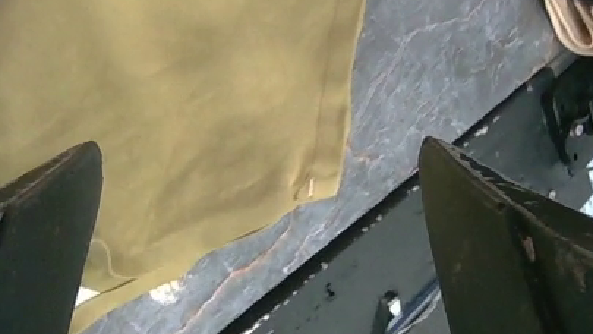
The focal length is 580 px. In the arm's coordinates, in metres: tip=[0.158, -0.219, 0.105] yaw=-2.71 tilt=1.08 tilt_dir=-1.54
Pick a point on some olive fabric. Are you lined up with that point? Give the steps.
Olive fabric: pixel (172, 24)
Going straight down, the gripper lands at: (127, 149)
Error right in the picture ≈ 0.015 m
Error up in the picture ≈ 0.049 m
Picture right, in the arm's axes = (cos(yaw), sin(yaw)) = (cos(-2.71), sin(-2.71)) = (-0.908, -0.418)
Picture up, in the arm's axes = (-sin(yaw), cos(yaw)) = (0.418, -0.908)
Move = error right * picture right + error up * picture up = 0.015 * (-0.908, -0.418) + 0.049 * (0.418, -0.908) = (0.007, -0.051) m
Goal = tip + move = (0.158, -0.219) + (0.007, -0.051) = (0.165, -0.270) m
Distance to move = sqrt(0.007^2 + (-0.051)^2) = 0.051 m
Lined up (within 0.02 m)? 0.051 >= 0.02, so no
